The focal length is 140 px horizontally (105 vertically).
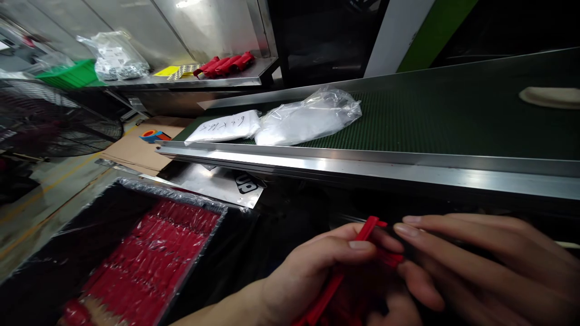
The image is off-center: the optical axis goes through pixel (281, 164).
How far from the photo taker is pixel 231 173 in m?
0.663

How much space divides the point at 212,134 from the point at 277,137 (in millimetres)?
208

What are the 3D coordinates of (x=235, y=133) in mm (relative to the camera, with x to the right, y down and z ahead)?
(-132, -117, 413)

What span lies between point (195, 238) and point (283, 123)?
0.617m

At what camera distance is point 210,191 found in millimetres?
624

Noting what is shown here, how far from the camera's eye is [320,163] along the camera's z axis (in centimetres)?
28.9

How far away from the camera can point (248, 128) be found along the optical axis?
1.350 ft

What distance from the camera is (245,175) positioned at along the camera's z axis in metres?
0.627

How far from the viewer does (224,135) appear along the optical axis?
16.33 inches

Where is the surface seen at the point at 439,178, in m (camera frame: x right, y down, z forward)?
(0.227, 0.029, 0.207)

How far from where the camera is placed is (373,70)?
1.363 feet

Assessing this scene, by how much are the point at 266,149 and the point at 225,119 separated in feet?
0.885

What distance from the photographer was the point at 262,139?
369 mm

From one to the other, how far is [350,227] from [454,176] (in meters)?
0.196

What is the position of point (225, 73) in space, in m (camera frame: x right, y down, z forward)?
(-0.155, -0.335, 0.402)

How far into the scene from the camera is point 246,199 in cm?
57.2

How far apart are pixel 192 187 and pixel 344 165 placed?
670 mm
